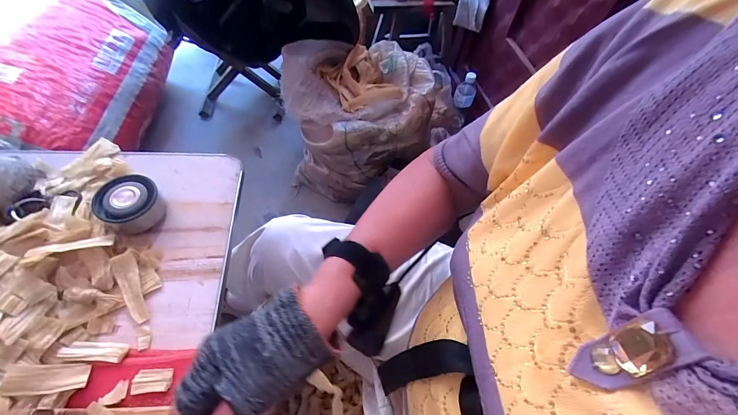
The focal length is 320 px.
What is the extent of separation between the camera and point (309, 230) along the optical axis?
439 millimetres

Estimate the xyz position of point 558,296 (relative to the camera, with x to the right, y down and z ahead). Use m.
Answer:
(0.102, 0.048, 0.174)

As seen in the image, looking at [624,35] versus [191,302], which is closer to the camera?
[624,35]

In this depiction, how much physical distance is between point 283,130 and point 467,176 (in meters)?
0.94

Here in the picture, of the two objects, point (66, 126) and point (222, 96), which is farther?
point (222, 96)

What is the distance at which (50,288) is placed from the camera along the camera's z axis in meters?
0.32

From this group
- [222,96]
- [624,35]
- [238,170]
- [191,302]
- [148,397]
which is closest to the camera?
[624,35]

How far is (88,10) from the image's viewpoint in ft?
3.00

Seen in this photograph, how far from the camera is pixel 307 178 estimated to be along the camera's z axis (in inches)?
39.15

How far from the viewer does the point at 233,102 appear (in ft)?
3.71

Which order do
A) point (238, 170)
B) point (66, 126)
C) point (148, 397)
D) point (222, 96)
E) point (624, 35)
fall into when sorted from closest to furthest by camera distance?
point (624, 35)
point (148, 397)
point (238, 170)
point (66, 126)
point (222, 96)

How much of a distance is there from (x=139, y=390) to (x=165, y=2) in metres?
0.91

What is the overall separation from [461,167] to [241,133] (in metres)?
1.05

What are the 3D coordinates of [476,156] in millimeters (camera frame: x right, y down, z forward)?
(94, -45, 283)

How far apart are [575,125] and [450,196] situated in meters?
0.15

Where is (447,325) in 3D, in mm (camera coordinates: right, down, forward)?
(70, 104, 284)

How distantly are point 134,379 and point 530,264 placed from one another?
0.35 metres

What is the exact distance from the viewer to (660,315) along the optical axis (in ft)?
0.43

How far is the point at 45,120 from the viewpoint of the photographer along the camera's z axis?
76.3 centimetres

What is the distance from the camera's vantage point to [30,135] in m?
0.74

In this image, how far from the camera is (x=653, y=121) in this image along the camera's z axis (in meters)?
0.16

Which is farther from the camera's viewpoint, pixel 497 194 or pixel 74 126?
pixel 74 126

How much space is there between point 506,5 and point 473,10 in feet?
0.27
